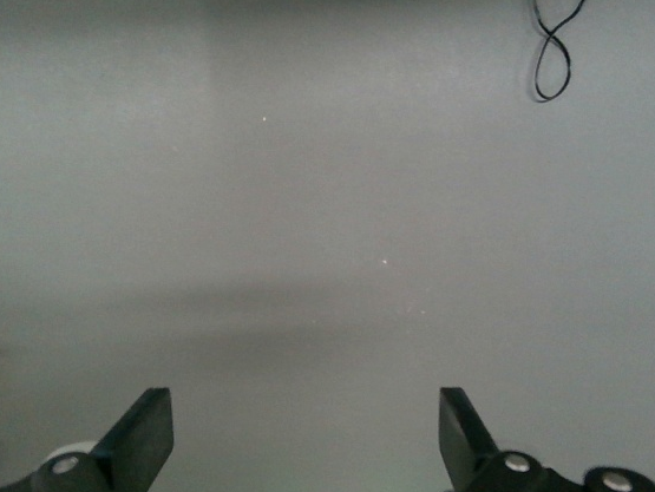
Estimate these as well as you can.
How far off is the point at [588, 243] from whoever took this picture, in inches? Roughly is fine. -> 23 in
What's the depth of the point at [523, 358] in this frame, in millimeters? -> 615 mm
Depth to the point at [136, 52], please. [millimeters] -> 552 mm
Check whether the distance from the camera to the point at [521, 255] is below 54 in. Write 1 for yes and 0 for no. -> 1
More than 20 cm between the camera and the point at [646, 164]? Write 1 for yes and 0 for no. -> 1
